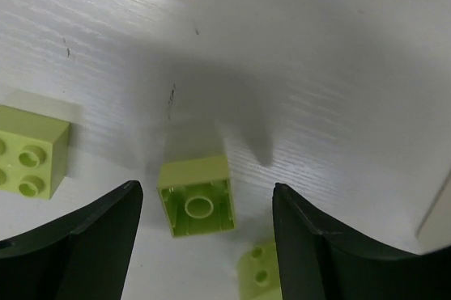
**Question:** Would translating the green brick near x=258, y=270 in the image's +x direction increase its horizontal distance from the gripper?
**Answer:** yes

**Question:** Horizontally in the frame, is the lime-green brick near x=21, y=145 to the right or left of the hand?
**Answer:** left

